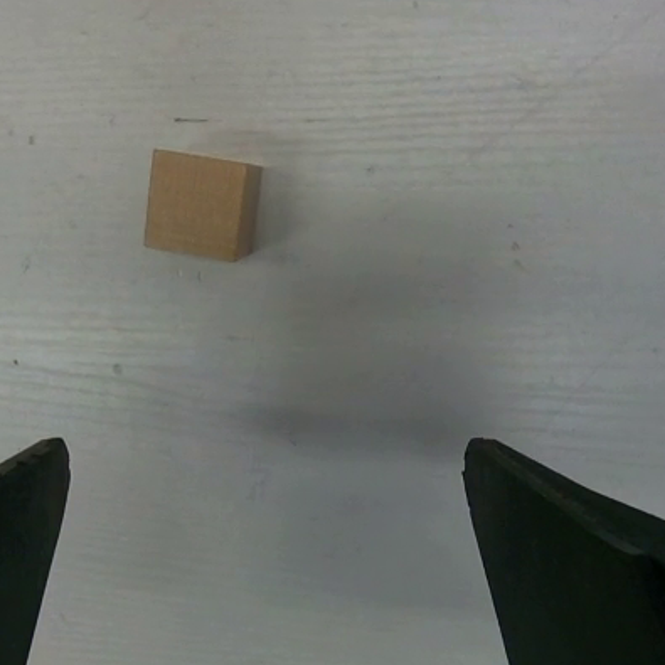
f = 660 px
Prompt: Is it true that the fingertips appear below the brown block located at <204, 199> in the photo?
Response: yes

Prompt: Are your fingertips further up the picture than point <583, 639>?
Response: yes

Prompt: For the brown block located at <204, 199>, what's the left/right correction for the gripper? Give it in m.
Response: left by 0.016

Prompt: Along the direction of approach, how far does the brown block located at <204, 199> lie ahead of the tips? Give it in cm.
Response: 5.4

